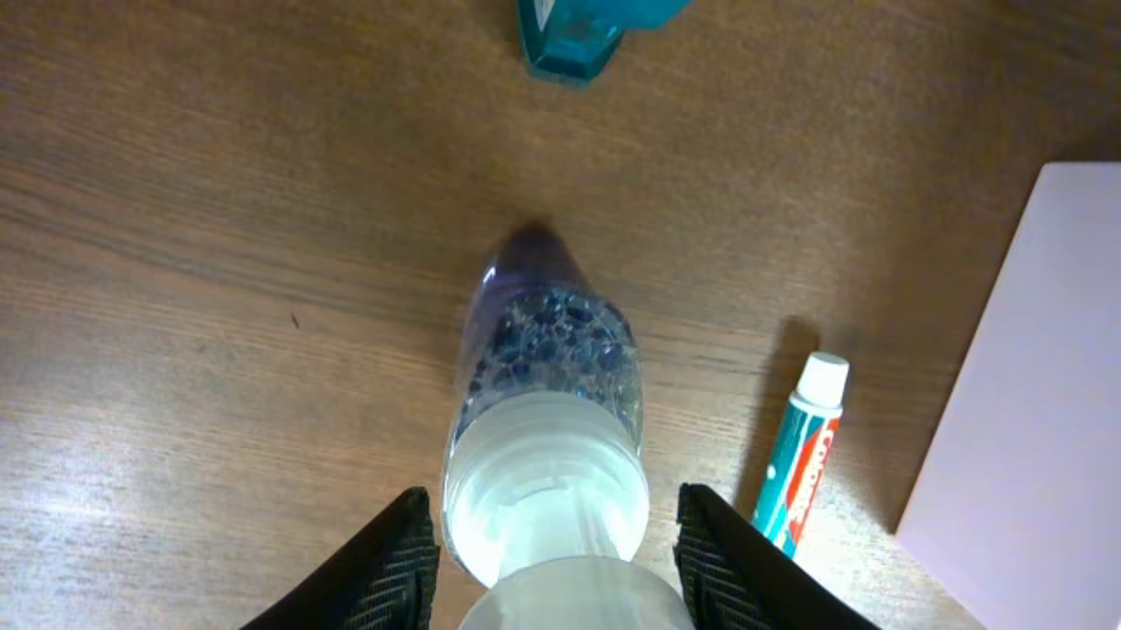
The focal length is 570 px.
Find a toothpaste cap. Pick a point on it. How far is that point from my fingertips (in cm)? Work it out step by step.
Where the fingertips would meet: pixel (556, 516), depth ≈ 9.5 cm
Toothpaste cap: pixel (824, 378), depth ≈ 23.7 cm
Ahead = object depth - fingertip depth = 23.7 - 9.5 = 14.2 cm
Right of the fingertips ≈ 11.0 cm
Down from the fingertips ≈ -0.7 cm
Straight-line distance = √(ahead² + right² + down²) = √(14.2² + 11.0² + (-0.7)²) = 18.0 cm
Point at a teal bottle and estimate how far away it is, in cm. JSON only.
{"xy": [557, 44], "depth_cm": 16.6}
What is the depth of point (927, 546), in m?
0.264
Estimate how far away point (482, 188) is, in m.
0.215
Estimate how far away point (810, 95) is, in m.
0.221
